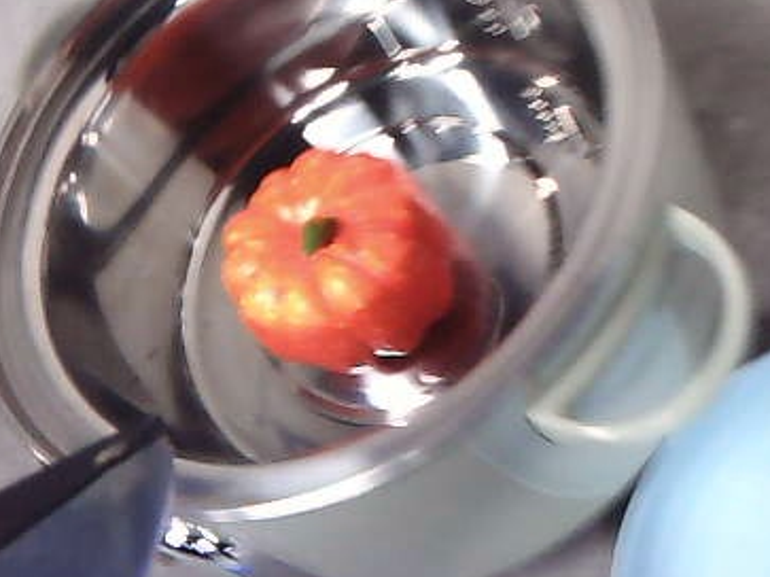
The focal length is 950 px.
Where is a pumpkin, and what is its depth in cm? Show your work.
Position in the image: (338, 257)
Edge pixels: (248, 328), (427, 205)
Span in the image = √((427 − 248)² + (328 − 205)²) = 217 px
Physical span ≈ 7.3 cm
Depth = focal length × physical span / span in the image = 950 × 7.3 / 217 = 32.0 cm
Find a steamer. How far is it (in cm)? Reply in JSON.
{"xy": [450, 433], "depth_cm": 23.9}
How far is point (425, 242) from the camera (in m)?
0.326
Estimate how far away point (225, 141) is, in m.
0.381
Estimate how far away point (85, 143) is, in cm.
33.7
